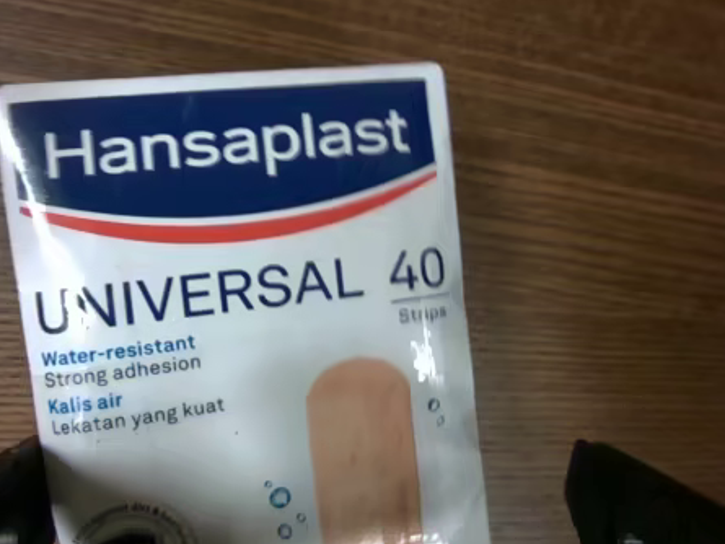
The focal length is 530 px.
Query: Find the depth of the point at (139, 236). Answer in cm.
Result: 9.2 cm
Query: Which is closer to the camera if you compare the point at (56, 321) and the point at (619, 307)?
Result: the point at (56, 321)
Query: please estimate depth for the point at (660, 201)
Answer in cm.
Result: 16.0 cm
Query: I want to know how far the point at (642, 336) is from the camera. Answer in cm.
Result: 16.0 cm
